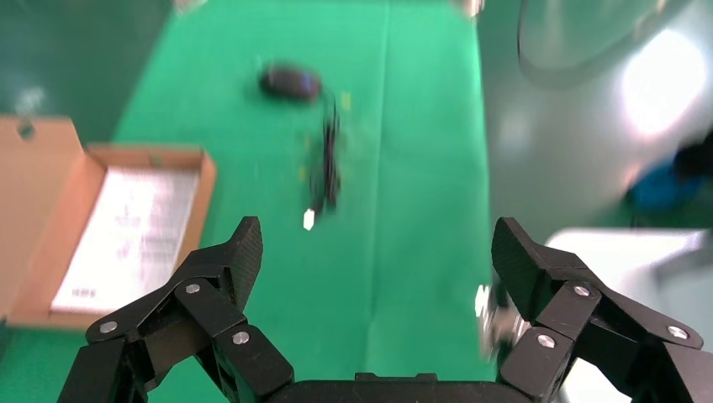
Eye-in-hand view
The real-world width of the mouse at (289,81) is close to 5 cm.
The distance from the camera to the mouse at (289,81) is 51 cm.
The span of the mouse at (289,81) along its longest direction is 9 cm.
